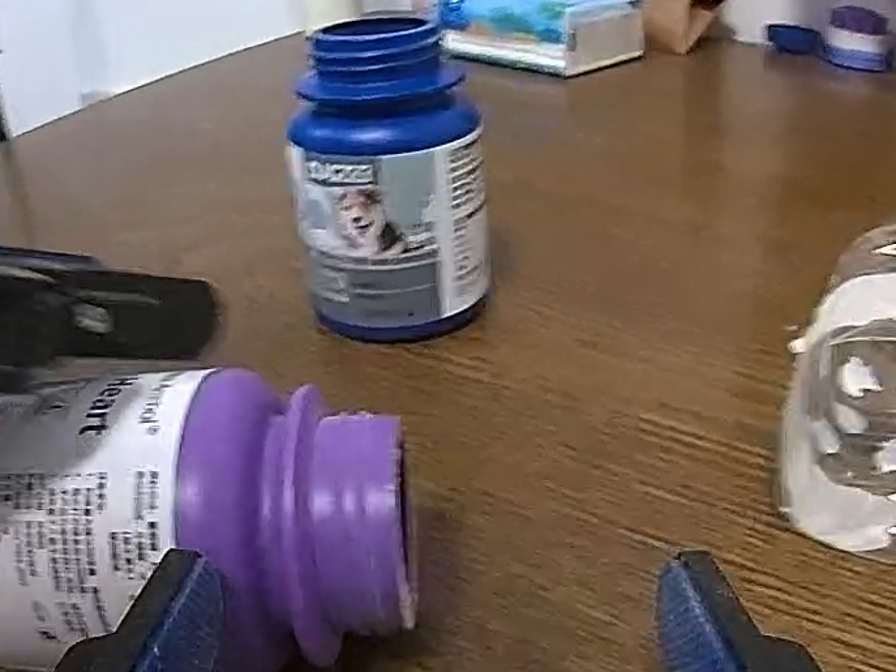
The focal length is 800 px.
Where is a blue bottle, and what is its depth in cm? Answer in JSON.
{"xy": [389, 183], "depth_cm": 23.3}
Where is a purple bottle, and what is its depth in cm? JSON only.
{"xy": [34, 508], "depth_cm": 12.1}
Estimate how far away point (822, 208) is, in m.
0.343
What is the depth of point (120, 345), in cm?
14.9
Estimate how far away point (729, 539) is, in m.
0.182
